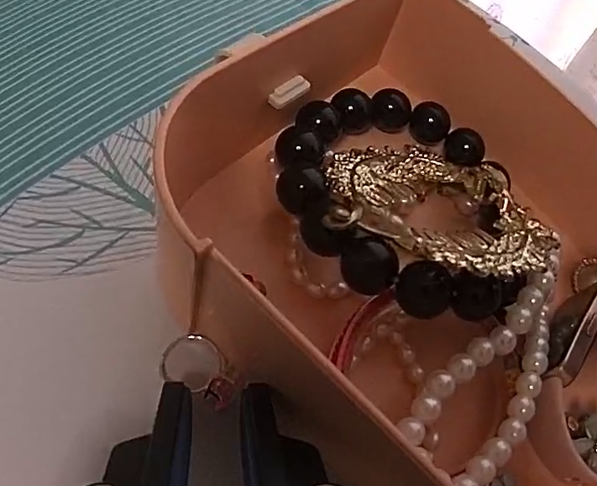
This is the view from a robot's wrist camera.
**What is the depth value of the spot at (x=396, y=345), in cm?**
14.3 cm.

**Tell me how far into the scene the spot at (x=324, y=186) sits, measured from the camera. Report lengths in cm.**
14.2 cm.

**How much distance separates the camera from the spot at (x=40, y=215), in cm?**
14.2 cm.

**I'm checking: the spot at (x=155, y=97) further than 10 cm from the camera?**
Yes.

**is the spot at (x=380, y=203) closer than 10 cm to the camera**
No.

